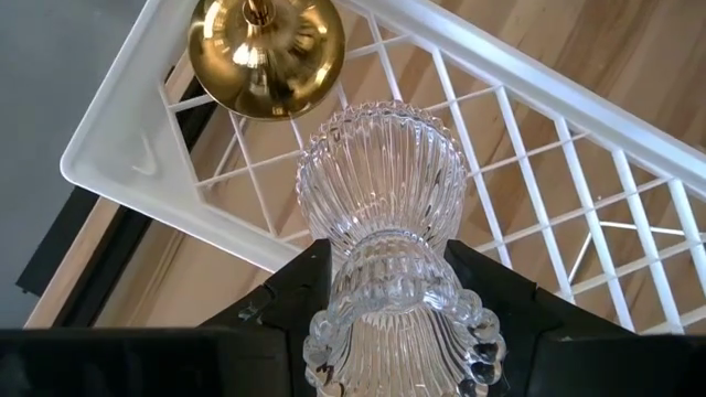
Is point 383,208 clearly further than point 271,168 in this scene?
No

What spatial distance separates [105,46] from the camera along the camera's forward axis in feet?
1.06

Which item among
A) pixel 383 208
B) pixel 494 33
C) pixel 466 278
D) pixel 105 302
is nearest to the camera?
pixel 466 278

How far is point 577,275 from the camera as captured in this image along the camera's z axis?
0.33 meters

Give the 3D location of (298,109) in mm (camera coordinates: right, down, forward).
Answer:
(-24, -38, 149)

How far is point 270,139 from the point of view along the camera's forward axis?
29.8 cm

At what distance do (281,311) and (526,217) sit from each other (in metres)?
0.31

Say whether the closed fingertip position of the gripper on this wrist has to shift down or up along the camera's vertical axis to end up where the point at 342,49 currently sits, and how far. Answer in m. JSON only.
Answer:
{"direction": "up", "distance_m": 0.082}

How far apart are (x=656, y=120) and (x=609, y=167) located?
0.215 feet

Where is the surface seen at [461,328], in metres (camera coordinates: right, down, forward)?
(0.026, 0.030, 0.086)

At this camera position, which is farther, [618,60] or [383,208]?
[618,60]

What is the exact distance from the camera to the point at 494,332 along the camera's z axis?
0.08m

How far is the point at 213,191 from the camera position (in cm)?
29.4

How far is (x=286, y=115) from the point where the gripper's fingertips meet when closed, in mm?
78

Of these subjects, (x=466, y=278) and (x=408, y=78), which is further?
(x=408, y=78)

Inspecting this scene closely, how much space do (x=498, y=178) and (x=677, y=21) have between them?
23.3cm

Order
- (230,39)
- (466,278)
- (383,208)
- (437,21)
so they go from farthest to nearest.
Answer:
(437,21) → (230,39) → (383,208) → (466,278)

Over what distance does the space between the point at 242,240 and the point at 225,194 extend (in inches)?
6.06

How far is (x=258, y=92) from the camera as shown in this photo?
0.468ft

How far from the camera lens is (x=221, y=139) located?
29.4 cm

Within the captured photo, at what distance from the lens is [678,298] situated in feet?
1.10

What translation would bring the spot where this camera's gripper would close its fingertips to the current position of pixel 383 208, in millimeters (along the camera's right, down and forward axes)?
(-2, -17, 1)

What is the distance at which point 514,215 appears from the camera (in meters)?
0.32

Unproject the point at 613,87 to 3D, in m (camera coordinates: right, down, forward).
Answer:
(0.241, -0.106, 0.329)

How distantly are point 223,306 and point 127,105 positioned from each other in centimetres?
19.9

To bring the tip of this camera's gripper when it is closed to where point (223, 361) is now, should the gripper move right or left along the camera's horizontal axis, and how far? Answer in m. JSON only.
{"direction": "left", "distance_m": 0.025}

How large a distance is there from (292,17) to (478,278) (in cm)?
11.9
